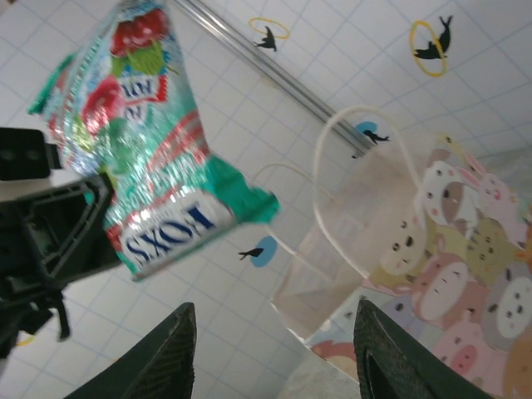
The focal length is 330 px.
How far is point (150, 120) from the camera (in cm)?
17.2
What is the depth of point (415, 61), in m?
0.559
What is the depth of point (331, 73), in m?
0.713
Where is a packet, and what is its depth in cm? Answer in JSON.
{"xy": [142, 159], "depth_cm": 18.1}
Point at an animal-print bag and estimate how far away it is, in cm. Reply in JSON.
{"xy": [432, 250], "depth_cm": 23.3}
